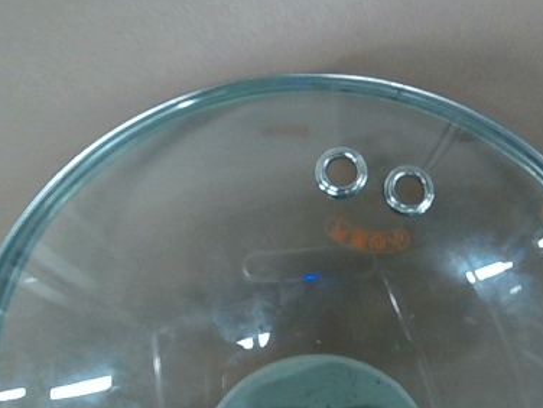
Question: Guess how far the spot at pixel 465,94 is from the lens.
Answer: about 21.6 cm

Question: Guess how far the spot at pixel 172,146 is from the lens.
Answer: about 20.0 cm

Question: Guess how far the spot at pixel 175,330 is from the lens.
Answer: about 21.2 cm

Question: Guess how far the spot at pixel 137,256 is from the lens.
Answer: about 20.9 cm

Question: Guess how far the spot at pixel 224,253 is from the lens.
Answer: about 21.0 cm

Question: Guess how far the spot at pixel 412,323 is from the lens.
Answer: about 20.6 cm

